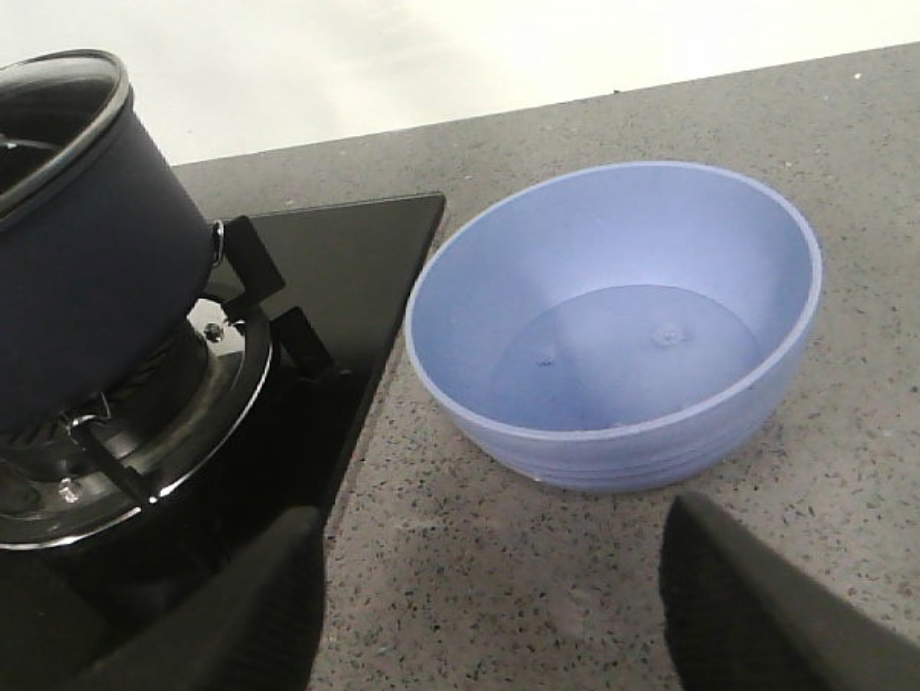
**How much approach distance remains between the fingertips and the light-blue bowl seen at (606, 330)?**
about 21.8 cm

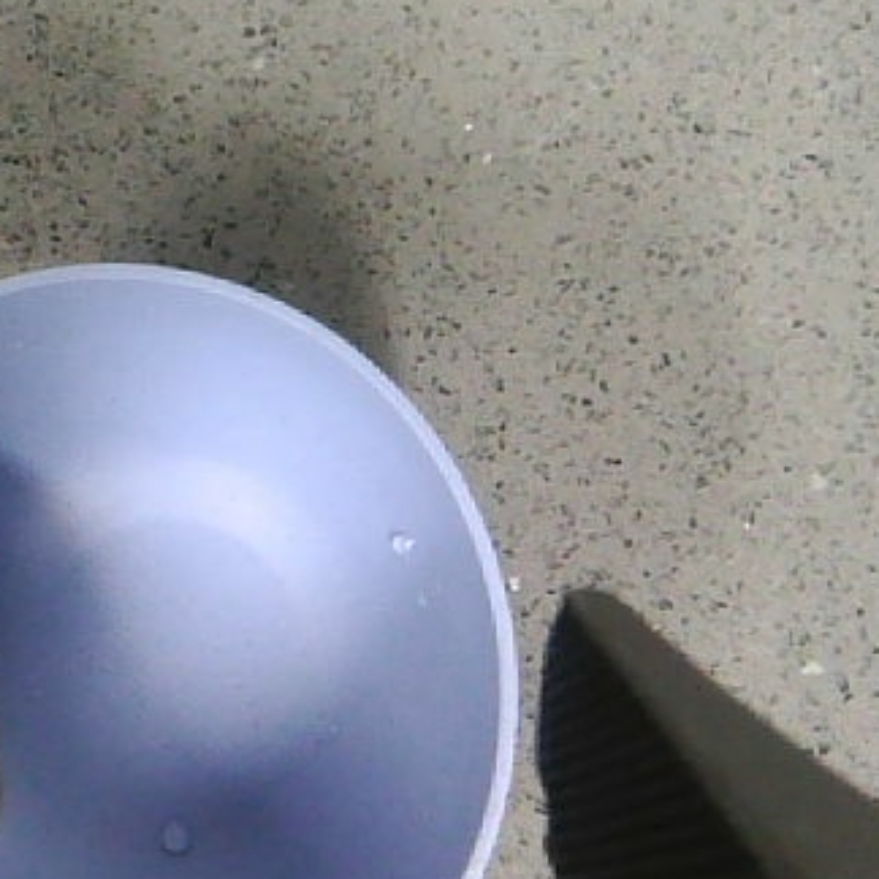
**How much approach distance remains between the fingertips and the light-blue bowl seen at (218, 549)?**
about 16.3 cm

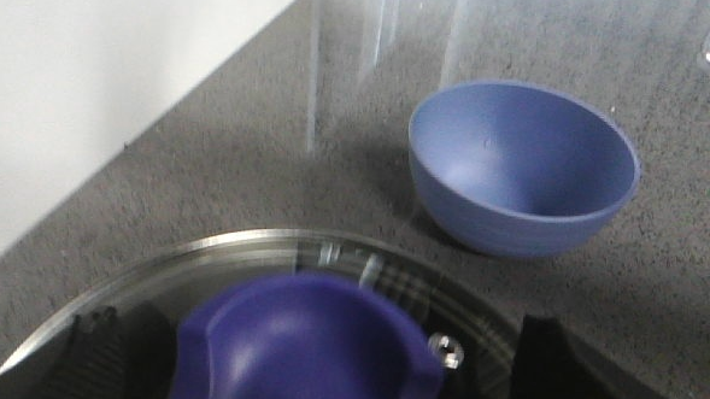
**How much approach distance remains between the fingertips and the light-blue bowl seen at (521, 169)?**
about 33.2 cm

